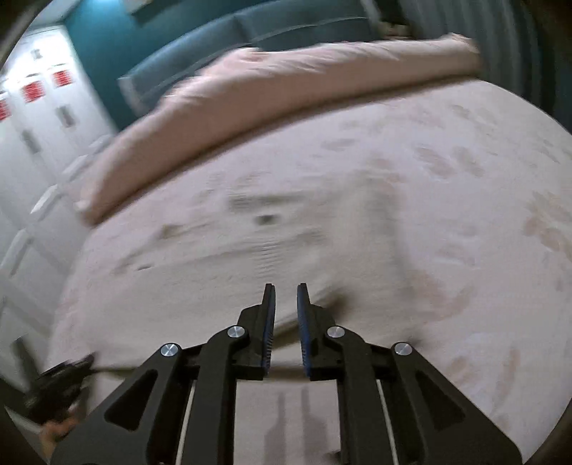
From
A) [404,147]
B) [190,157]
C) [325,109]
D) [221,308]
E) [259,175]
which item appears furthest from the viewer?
[190,157]

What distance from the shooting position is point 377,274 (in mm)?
182

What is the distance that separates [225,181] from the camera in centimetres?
39.7

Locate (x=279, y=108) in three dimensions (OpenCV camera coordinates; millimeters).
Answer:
(-19, -324, 517)

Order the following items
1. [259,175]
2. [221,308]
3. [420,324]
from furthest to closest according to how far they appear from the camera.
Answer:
[259,175]
[221,308]
[420,324]

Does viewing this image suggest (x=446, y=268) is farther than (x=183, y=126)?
No

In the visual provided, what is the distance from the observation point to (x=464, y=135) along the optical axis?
10.35 inches

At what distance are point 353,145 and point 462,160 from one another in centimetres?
18.2

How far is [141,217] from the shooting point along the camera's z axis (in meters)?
0.45

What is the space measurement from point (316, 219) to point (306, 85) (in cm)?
42.8

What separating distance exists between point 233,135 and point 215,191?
25.6 cm

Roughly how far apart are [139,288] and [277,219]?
0.25m

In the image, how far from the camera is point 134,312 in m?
0.25

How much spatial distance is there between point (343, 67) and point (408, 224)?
0.49 meters

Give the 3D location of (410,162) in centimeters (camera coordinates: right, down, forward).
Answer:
(17.3, -9.8, 26.3)

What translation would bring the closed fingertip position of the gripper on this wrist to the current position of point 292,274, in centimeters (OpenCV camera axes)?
(0.5, 0.5, 8.4)

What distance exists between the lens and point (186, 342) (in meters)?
0.20

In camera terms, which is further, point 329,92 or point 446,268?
point 329,92

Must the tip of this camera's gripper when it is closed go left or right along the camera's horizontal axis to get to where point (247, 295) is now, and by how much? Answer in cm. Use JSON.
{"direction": "left", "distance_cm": 4.2}

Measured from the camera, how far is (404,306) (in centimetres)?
15.4

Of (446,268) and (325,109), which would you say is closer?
(446,268)

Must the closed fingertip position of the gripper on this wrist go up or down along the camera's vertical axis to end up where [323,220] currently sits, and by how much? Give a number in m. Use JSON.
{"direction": "up", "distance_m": 0.050}

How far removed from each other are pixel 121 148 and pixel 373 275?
30.34 inches

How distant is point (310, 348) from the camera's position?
0.249ft

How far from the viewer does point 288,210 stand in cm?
27.9

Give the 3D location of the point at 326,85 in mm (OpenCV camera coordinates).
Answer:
(103, -384, 478)

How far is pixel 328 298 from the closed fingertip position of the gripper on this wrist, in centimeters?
6.9
